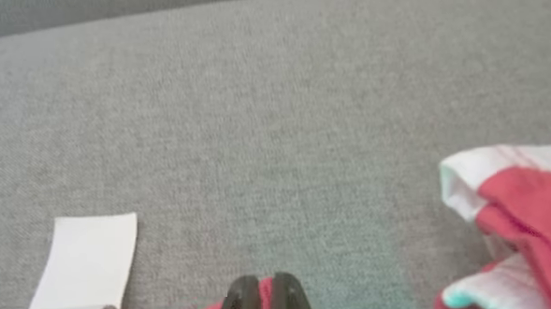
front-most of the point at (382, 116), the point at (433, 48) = point at (382, 116)
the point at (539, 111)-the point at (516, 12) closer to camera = point at (539, 111)
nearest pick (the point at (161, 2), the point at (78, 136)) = point at (78, 136)
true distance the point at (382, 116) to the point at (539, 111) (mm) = 53
